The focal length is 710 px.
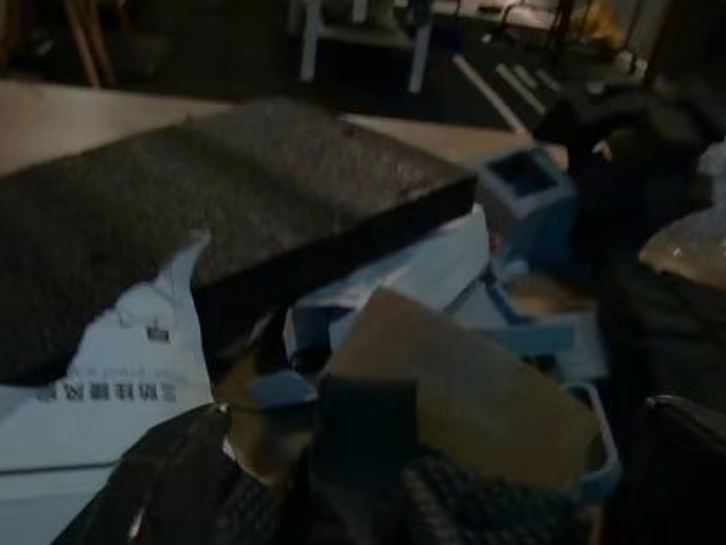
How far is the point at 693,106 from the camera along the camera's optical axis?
0.338 metres

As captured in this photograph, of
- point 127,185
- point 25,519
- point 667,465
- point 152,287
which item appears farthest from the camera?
point 127,185

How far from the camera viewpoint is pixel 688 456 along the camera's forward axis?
8.9 centimetres

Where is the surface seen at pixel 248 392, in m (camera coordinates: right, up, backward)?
(-0.040, -0.043, -0.253)

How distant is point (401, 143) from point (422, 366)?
0.171 meters

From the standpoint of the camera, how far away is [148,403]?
192 millimetres

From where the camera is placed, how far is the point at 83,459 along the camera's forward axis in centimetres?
17.5

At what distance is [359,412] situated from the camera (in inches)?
5.39

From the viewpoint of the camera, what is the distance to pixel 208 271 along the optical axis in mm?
234

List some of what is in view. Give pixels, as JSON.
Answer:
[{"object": "brown card scrap", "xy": [449, 385]}]

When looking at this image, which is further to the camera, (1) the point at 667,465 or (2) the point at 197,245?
(2) the point at 197,245

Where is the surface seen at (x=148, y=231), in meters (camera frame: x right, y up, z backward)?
(-0.075, 0.014, -0.258)

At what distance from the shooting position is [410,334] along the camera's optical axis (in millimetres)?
183

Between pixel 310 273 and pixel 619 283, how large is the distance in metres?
0.133

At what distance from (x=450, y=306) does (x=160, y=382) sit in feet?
0.490

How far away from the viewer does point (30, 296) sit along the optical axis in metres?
0.223

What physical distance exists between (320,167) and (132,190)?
7.5 centimetres
